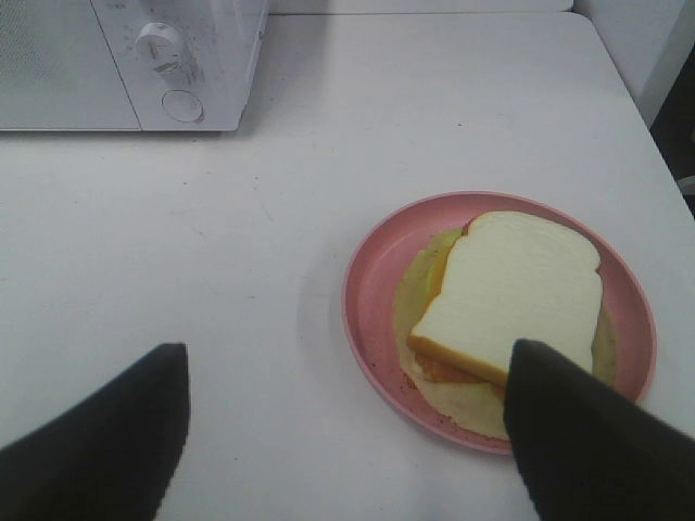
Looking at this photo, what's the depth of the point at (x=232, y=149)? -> The depth is 0.53 meters.
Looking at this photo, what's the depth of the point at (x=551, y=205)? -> The depth is 0.48 meters.
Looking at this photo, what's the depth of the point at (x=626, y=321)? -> The depth is 0.38 meters.
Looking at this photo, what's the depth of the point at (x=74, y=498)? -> The depth is 0.07 meters.
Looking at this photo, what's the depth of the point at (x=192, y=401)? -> The depth is 0.37 meters.
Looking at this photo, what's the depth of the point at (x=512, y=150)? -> The depth is 0.52 meters.
